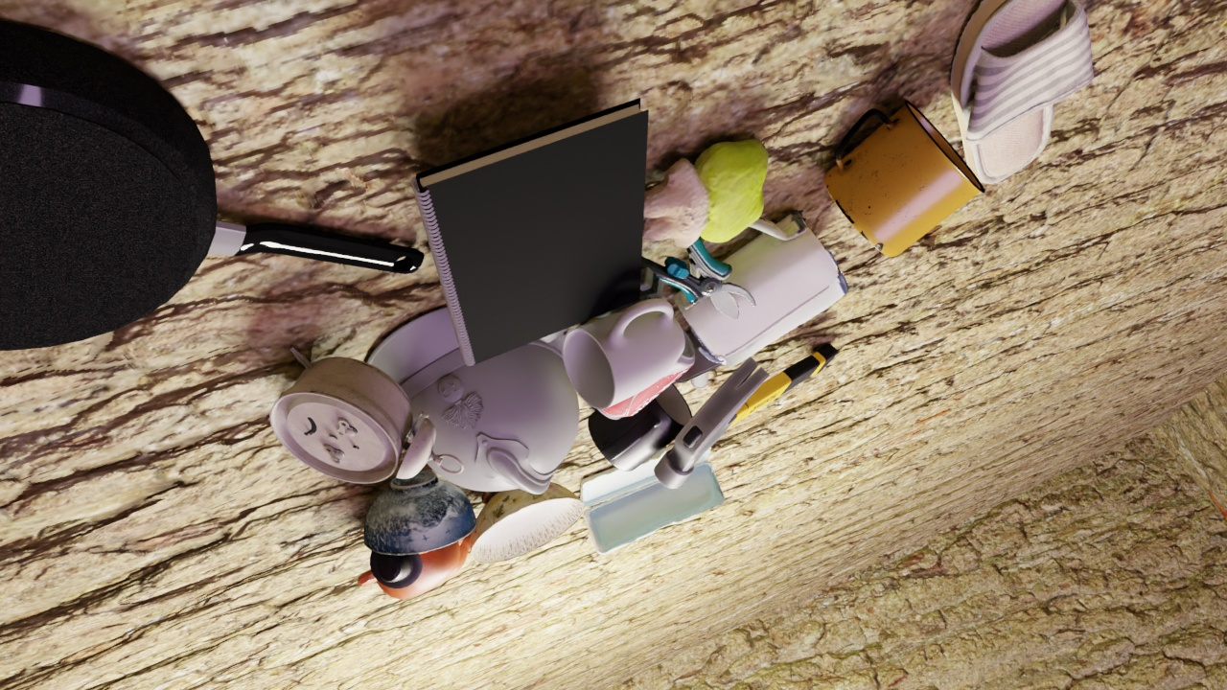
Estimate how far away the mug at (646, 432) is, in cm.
94.3
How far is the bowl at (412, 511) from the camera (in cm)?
90.1
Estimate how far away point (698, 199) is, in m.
0.673
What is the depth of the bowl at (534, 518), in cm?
104.0
